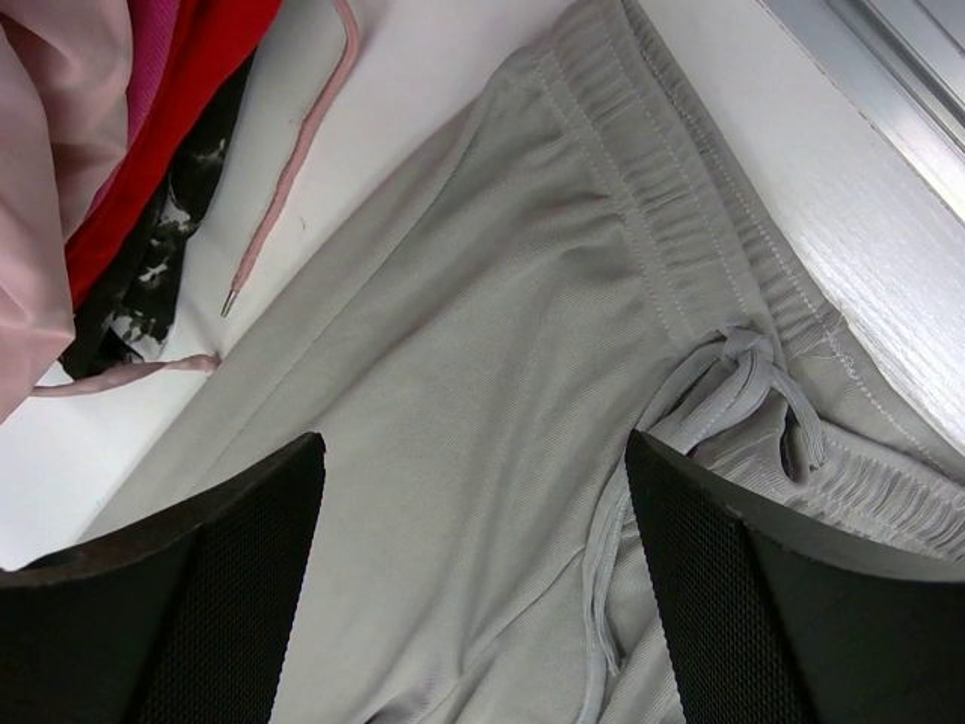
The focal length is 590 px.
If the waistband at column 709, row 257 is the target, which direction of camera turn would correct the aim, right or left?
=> right
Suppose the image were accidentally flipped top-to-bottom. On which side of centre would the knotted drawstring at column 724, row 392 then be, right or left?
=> right
